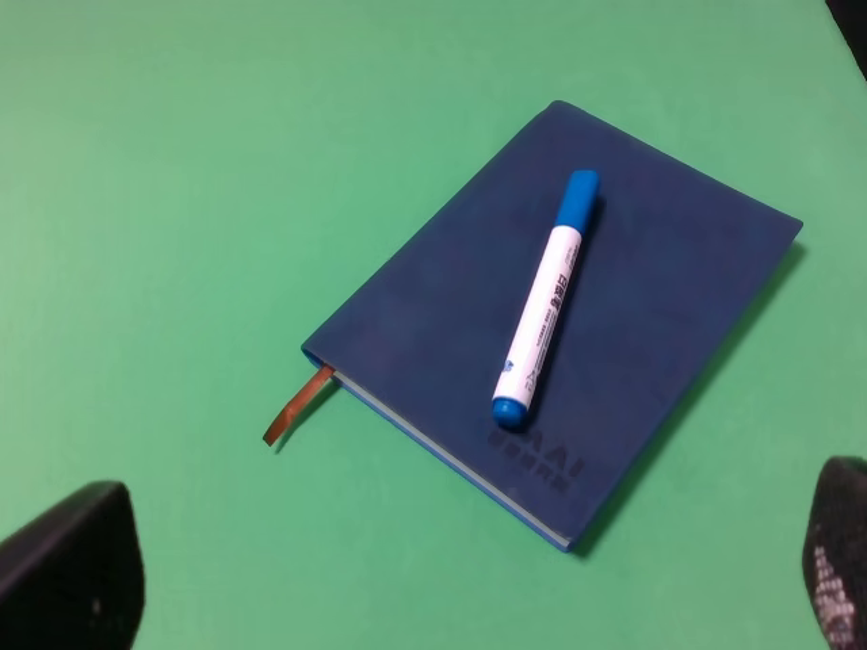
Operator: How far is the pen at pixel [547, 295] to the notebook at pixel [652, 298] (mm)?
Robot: Around 57 mm.
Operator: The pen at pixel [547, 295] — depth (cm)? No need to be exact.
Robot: Around 38 cm.
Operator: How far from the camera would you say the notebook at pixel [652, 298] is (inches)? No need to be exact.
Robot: 16 in, roughly.
